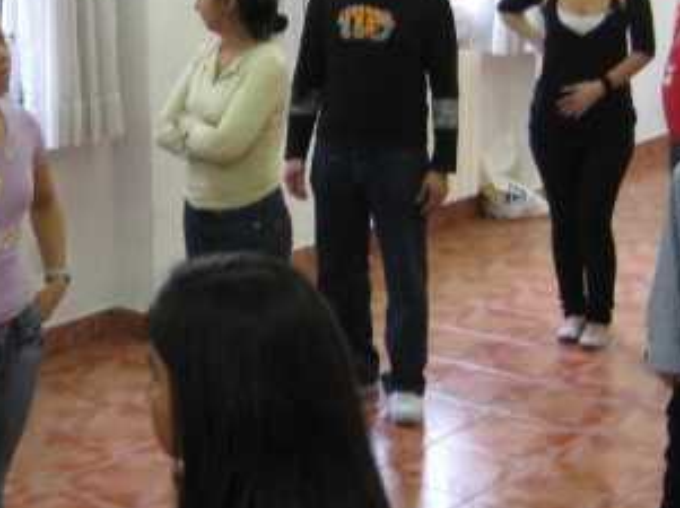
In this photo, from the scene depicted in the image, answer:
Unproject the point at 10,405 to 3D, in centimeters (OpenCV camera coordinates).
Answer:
(-62, 29, 307)

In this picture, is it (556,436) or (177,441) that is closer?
(177,441)

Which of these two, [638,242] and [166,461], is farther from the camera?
[638,242]

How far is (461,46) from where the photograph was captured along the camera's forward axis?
24.4 ft

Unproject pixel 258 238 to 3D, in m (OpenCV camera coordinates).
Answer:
(-0.21, -0.04, 4.35)

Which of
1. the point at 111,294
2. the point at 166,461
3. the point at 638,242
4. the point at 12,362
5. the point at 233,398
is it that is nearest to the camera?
the point at 233,398

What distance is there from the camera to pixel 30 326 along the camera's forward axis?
3.07 meters

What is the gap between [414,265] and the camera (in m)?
4.81

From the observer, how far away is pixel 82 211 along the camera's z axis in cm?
570

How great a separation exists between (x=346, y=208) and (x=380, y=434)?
66 cm

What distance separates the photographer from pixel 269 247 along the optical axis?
438 centimetres

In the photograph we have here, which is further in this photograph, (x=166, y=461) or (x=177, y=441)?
(x=166, y=461)

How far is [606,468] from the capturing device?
4.59m

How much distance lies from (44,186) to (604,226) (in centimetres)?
274

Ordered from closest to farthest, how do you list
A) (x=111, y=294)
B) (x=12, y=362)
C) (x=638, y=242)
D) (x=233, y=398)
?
(x=233, y=398) → (x=12, y=362) → (x=111, y=294) → (x=638, y=242)

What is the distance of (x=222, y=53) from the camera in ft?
14.3

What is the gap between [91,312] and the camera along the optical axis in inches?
229

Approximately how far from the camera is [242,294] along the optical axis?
1.58m

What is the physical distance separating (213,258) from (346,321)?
3301 mm

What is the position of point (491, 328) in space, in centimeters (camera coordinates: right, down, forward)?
(53, 26, 594)

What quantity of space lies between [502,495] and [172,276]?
287cm

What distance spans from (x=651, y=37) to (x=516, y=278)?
145cm

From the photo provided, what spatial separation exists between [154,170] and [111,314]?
578 millimetres
